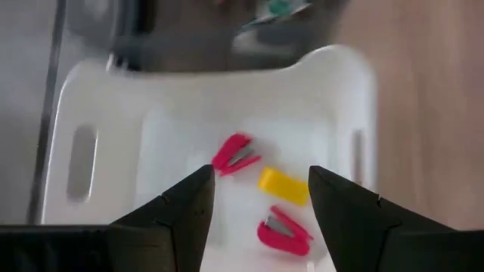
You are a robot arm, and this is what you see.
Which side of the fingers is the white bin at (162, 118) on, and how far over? 0.085 m left
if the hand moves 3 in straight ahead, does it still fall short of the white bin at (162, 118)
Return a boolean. True
